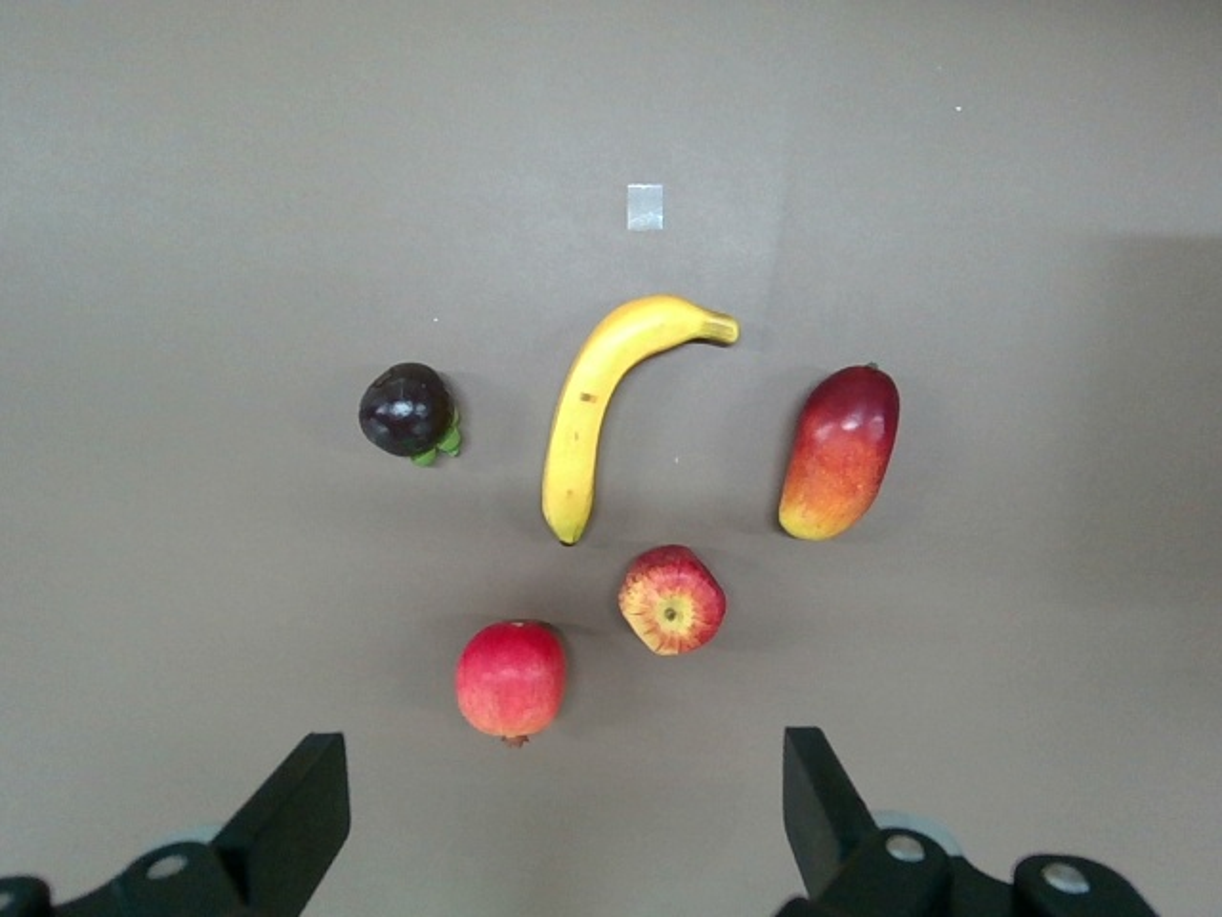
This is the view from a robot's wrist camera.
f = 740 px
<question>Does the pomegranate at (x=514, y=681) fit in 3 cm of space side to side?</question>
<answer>No</answer>
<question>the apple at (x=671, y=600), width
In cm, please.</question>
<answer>Approx. 6.4 cm</answer>
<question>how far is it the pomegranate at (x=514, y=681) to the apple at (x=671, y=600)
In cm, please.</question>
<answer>Approx. 11.5 cm</answer>
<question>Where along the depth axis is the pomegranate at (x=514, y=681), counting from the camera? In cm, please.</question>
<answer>Approx. 48.3 cm</answer>
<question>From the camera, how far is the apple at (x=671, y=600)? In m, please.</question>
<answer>Approx. 0.479 m</answer>
